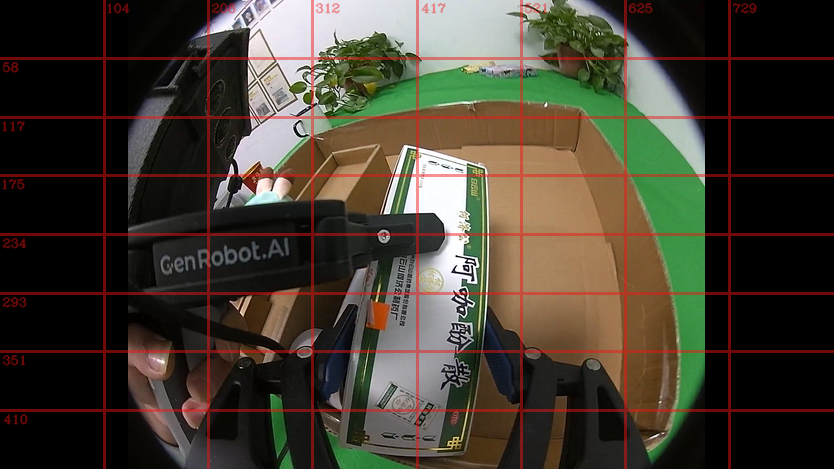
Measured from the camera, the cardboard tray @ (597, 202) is 17.5 cm away.
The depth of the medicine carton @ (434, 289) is 10.7 cm.
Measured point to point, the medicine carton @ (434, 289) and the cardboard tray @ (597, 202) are 20.8 cm apart.
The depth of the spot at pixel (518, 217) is 20.4 cm.
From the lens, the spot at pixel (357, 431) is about 7.2 cm away.
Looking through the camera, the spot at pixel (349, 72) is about 60.6 cm away.
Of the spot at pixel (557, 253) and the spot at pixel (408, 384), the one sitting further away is the spot at pixel (557, 253).
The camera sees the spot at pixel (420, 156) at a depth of 14.5 cm.
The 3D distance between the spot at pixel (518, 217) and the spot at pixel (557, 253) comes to 5.4 cm.
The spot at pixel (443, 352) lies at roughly 9.5 cm from the camera.
